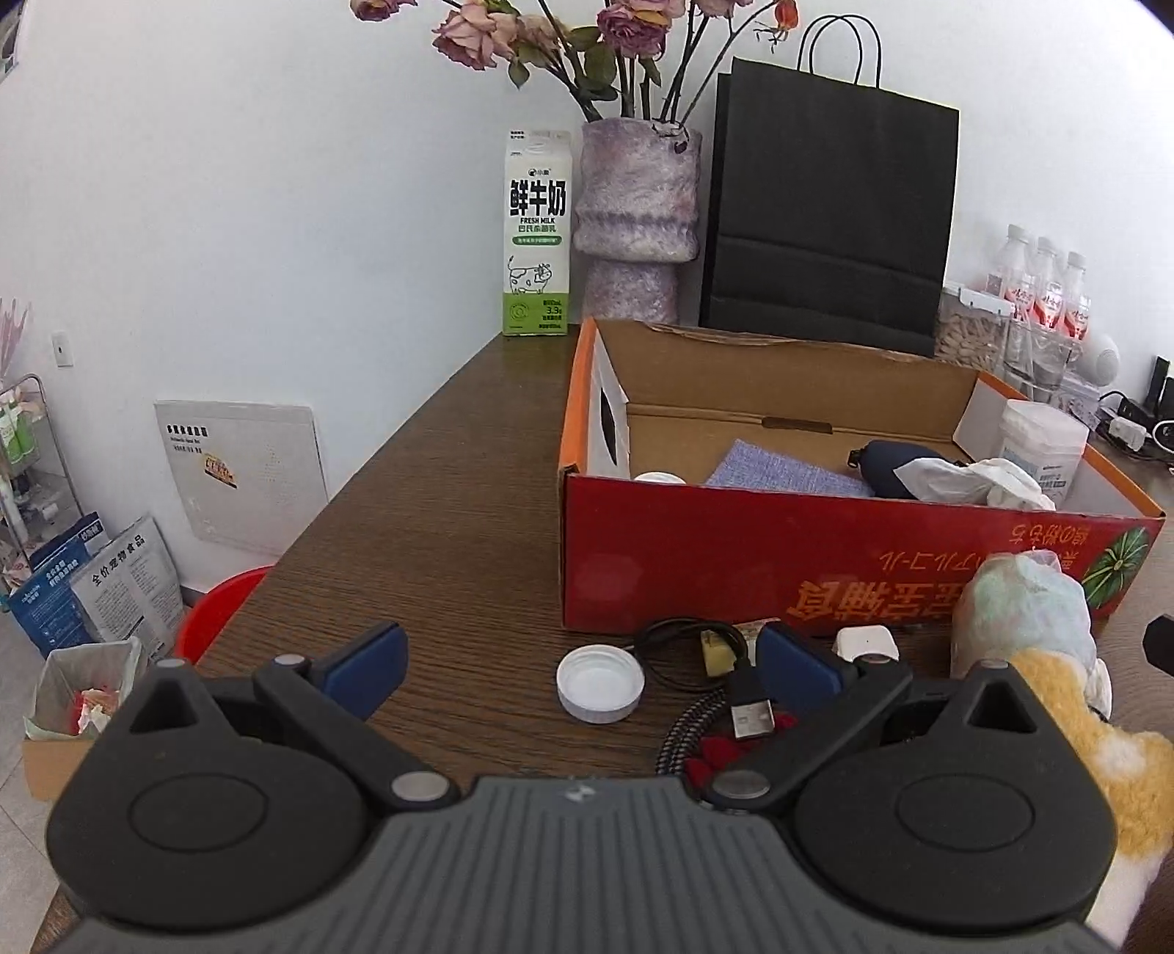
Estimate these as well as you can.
The physical width of the white cap comes out to 3.0 cm.
The red cardboard box located at [734, 566] lies at a distance from the lilac cloth located at [782, 474] of about 15.2 cm.
Of the milk carton and the white cap, the camera is closer to the white cap.
Of the pair the black paper bag and the lilac cloth, the one farther out is the black paper bag.
